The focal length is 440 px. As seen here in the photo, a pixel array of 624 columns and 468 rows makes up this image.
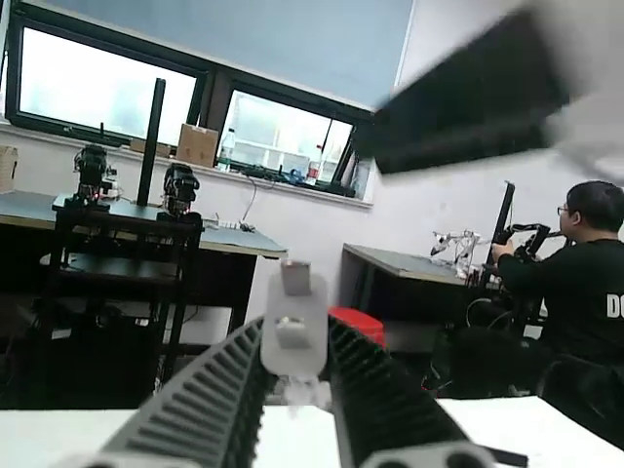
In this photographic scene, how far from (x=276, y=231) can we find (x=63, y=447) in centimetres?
163.4

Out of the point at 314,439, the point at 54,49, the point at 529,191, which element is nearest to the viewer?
the point at 314,439

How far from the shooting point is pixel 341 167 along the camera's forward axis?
2.054m

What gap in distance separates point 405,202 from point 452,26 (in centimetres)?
79.2

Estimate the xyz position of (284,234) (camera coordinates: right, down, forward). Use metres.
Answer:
(-0.083, 0.022, 2.002)

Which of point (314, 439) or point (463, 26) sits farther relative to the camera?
point (463, 26)

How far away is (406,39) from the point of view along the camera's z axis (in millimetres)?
1898

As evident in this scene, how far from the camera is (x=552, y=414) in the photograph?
24.30 inches

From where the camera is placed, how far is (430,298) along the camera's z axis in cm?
212.1

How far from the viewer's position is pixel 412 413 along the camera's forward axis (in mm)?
87

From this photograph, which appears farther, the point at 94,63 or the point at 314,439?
the point at 94,63

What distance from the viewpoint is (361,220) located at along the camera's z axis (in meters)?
2.091

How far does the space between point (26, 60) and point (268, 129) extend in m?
0.929

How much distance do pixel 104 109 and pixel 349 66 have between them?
99.4cm

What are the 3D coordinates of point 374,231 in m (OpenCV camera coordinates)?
(0.346, 0.009, 2.122)

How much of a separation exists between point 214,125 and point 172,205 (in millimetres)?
733

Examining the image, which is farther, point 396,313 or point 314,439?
point 396,313

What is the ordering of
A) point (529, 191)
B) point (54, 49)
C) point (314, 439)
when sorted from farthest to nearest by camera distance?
point (529, 191)
point (54, 49)
point (314, 439)

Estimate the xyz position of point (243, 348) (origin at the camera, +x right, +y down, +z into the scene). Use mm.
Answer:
(-14, 29, 107)

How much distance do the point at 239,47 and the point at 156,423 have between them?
180.8cm

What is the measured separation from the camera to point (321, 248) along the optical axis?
6.785 ft

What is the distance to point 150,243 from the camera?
51.63 inches

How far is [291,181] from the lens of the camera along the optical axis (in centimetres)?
199.6
